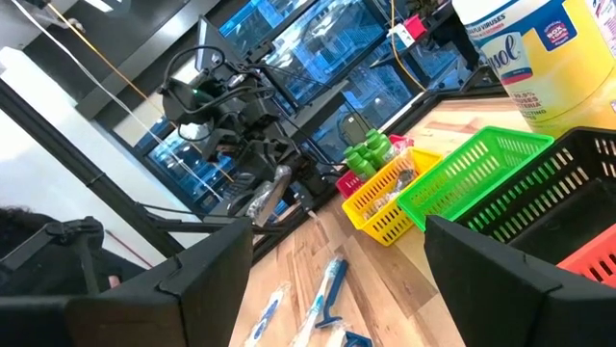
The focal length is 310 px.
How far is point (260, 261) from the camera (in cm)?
75.8
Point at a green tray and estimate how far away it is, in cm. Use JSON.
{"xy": [497, 152], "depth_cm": 39.6}
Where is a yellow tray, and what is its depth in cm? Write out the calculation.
Location: (388, 225)
Endpoints: (361, 229), (442, 156)
Size in the image = sqrt((442 - 361)^2 + (229 - 156)^2) = 109 px
Actual size: about 14.9 cm
Depth = focal length * actual size / size in the image = 310 * 14.9 / 109 = 42.4 cm
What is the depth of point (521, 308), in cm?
6.4
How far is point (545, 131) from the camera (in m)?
0.345
